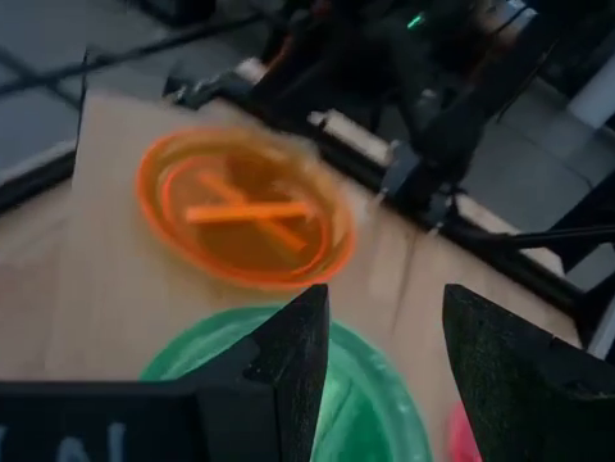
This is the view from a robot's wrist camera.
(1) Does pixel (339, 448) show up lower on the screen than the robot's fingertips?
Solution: Yes
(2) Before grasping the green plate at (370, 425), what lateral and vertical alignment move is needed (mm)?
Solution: 2 millimetres left and 121 millimetres down
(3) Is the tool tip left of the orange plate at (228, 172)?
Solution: No
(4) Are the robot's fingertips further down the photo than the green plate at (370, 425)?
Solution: No
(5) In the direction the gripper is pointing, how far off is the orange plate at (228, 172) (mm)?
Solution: 225 millimetres
